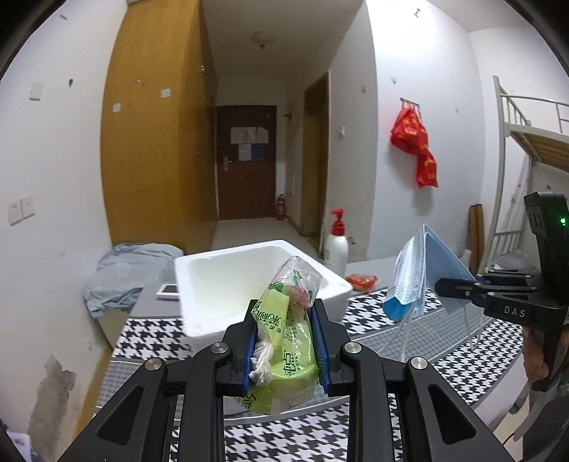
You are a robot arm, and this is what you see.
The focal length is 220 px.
From the lens, the point at (421, 206) is about 5.1 ft away.
The white foam box at (247, 275) appears at a camera distance of 1.1 ft.
Between the point at (380, 372) and the green tissue pack at (283, 343), the lens is nearest to the point at (380, 372).
